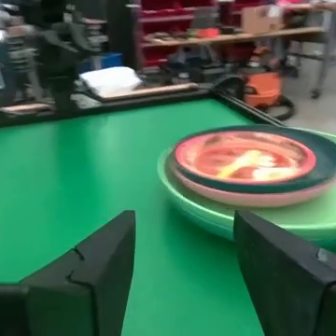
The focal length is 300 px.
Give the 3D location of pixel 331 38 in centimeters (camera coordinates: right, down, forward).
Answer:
(172.2, -136.2, 327.1)

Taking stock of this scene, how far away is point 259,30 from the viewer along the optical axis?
3.080m

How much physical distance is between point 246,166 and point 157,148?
179 mm

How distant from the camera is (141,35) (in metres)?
3.650

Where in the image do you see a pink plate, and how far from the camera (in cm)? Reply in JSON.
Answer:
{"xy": [264, 198], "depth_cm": 28.9}

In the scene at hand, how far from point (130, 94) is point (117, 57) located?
3.026 metres

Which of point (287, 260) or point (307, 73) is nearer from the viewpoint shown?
point (287, 260)

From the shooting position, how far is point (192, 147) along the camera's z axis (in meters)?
0.399

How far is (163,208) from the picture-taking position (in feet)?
1.200

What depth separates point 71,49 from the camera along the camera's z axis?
1.552 ft

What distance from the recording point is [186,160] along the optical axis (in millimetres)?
369

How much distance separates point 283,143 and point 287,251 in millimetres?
353

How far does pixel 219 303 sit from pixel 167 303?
4.3cm

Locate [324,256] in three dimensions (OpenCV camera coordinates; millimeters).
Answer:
(36, 21, 72)

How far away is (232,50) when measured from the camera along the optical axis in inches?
142.83

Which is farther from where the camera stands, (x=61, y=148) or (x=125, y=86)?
(x=125, y=86)

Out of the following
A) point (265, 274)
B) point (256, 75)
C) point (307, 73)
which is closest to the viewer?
point (265, 274)

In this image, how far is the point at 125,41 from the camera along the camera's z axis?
12.278 feet
